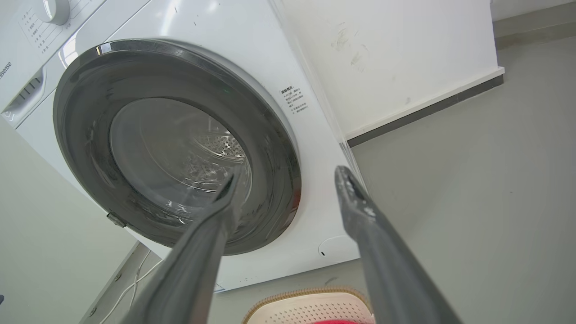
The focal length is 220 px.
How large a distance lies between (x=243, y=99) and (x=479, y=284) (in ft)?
2.009

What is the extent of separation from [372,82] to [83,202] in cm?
156.6

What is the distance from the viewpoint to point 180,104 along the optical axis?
417 millimetres

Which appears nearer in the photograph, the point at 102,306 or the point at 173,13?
the point at 173,13

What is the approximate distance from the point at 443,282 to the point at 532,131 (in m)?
0.589

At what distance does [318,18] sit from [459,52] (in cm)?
58.4

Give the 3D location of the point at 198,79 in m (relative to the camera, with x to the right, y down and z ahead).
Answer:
(-0.131, -0.117, 0.324)

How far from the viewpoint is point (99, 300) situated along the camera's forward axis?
117.2cm

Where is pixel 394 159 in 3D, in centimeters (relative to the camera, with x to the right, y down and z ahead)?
(44.1, 0.3, 90.3)

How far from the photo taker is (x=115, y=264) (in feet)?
4.010

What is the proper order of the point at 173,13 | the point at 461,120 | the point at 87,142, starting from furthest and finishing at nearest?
the point at 461,120, the point at 87,142, the point at 173,13

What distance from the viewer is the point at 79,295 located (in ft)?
3.599

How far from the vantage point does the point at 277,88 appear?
0.368 meters

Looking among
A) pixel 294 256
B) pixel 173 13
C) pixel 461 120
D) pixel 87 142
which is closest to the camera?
pixel 173 13

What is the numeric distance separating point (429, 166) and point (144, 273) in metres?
1.469

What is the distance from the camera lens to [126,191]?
1.670 ft

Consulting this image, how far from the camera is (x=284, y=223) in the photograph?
0.465 metres

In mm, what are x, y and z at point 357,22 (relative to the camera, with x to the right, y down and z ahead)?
(272, -528, 849)

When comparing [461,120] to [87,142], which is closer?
[87,142]

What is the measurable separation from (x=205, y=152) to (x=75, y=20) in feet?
1.044

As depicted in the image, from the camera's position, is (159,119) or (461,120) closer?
(159,119)

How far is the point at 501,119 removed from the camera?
76.7 cm

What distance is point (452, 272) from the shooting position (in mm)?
498
